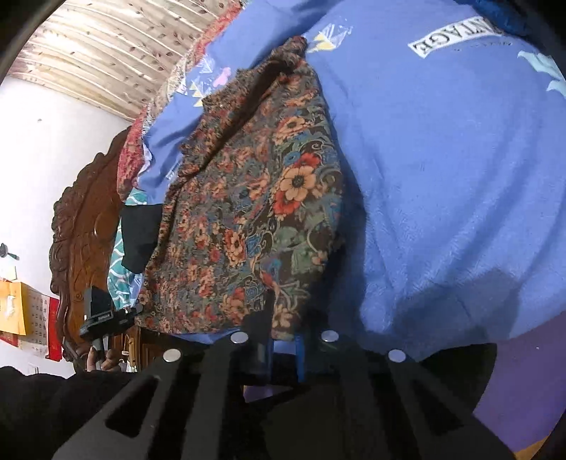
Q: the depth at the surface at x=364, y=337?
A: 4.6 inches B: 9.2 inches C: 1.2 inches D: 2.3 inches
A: A
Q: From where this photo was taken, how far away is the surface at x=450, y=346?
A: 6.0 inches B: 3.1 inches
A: B
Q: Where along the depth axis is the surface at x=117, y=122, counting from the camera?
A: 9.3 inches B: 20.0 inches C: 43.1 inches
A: C
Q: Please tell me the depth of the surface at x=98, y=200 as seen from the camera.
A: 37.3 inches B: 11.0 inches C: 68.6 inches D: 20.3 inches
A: A
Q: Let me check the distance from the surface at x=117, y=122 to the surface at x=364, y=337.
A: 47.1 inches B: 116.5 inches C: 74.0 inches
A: C
